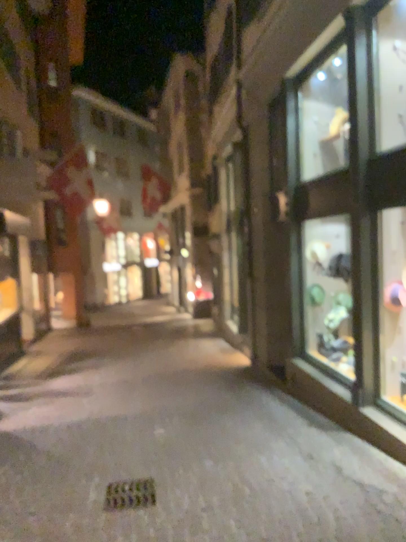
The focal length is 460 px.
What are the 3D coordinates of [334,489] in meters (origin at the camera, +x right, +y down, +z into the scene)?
(0.96, 1.63, 3.35)

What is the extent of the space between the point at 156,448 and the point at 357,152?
3402mm

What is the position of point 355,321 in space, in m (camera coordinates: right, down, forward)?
(1.53, 0.57, 4.59)

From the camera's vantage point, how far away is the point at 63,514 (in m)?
3.24

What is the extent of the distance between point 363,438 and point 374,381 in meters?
0.55

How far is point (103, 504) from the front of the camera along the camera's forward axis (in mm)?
3361

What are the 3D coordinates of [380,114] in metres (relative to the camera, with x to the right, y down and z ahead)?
(1.71, -1.44, 4.41)

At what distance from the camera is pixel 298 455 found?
4.01 metres

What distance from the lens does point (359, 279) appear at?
177 inches

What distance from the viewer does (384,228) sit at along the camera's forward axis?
433 centimetres

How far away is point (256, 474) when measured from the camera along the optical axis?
3678mm

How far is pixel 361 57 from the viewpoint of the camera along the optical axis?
14.4 ft

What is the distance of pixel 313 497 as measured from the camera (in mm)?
3244

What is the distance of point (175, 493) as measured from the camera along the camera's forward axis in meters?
3.45
